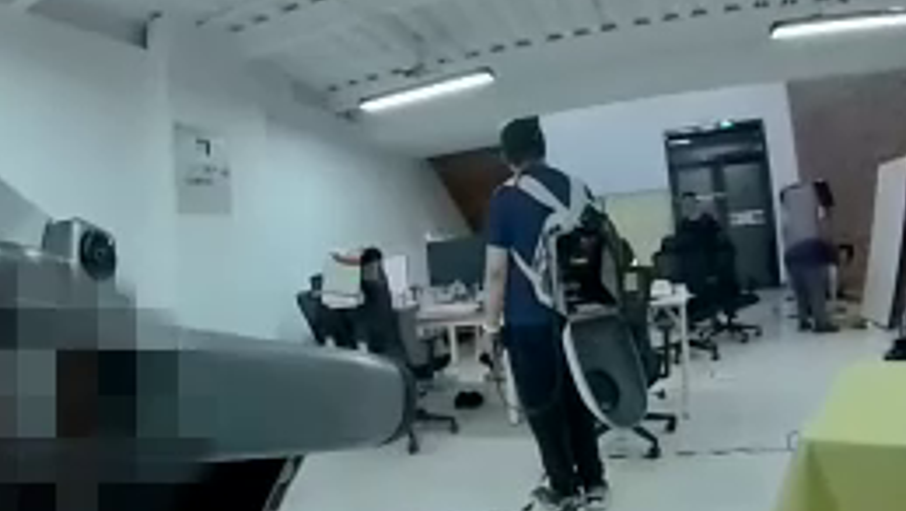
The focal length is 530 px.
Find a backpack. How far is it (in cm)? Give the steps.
Pixel: (578, 243)
Edge pixels: (570, 204), (570, 316)
Size in the image = 316 - 204 = 112 px
Real size ~ 43.3 cm
Distance = focal length * real size / size in the image = 530 * 43.3 / 112 = 204.9 cm
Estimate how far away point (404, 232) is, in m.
5.73
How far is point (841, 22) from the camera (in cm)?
307.8
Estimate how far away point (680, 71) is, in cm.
444.6
